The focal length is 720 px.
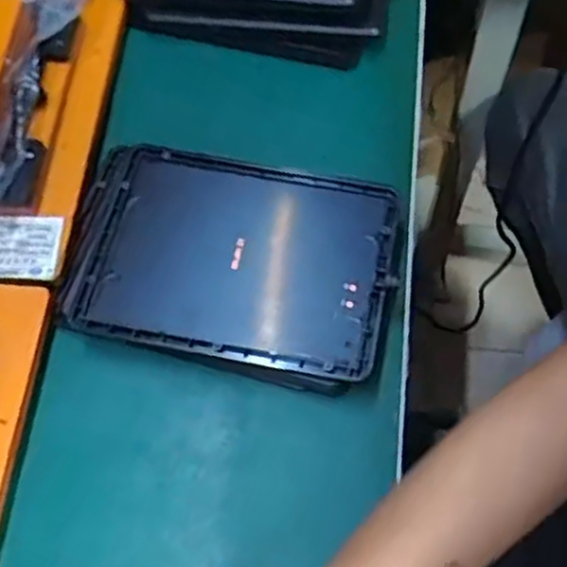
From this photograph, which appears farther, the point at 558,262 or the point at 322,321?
the point at 558,262

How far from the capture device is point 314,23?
46.9cm

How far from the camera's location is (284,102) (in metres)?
0.530

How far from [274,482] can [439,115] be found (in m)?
0.403

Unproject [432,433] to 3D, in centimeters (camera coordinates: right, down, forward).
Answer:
(17.1, 17.1, 82.5)

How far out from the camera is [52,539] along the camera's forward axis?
37.9cm

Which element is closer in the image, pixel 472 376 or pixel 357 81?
pixel 357 81

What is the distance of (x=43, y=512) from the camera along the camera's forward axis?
0.382 meters

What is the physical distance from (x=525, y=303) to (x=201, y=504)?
0.824 metres

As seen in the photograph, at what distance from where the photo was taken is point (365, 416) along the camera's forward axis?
0.395 meters

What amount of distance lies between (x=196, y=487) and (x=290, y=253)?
134mm

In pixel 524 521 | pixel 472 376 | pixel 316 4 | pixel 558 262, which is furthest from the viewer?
pixel 472 376

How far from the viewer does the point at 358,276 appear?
400mm

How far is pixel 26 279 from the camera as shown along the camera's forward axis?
420 mm

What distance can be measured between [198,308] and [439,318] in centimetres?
80.0

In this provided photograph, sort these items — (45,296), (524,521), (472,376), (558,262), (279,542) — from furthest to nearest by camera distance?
(472,376)
(558,262)
(45,296)
(279,542)
(524,521)

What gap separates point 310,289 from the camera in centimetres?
40.2

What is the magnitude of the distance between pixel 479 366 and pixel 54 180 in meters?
0.889

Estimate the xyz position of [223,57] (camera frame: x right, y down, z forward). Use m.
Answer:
(-0.041, -0.159, 0.506)

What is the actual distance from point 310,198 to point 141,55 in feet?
0.627

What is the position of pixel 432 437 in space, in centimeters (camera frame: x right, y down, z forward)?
(17.1, 17.6, 82.1)

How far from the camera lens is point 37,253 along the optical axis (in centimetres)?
42.4

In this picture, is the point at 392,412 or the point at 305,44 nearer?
the point at 392,412
